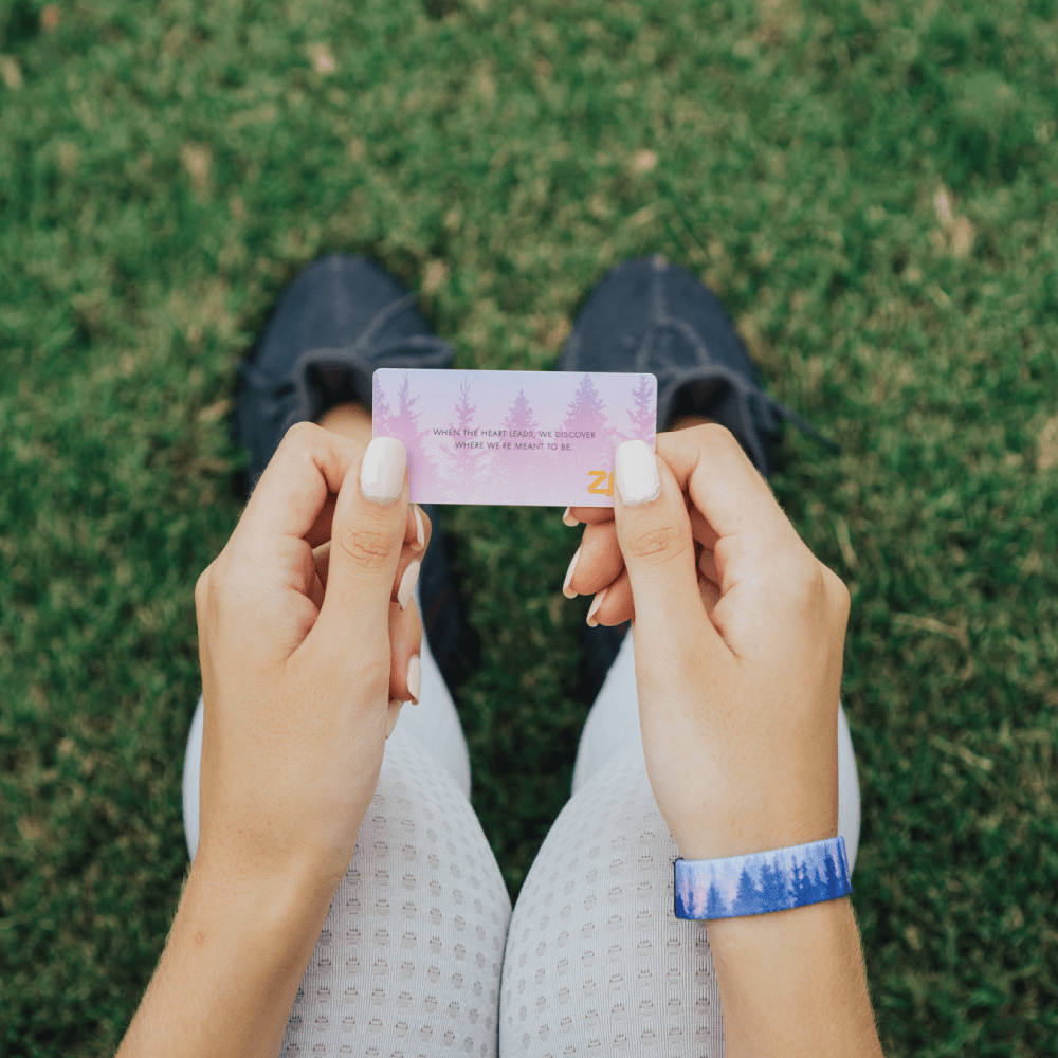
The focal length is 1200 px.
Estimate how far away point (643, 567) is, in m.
0.367
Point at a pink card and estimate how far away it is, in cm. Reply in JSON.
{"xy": [512, 433], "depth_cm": 38.4}
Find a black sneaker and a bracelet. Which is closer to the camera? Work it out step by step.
Black sneaker: pixel (681, 368), depth ≈ 58.0 cm
Bracelet: pixel (763, 880), depth ≈ 35.8 cm
Depths: 35.8 < 58.0
Closer: bracelet
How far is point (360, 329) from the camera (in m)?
0.599
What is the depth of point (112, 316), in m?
0.606
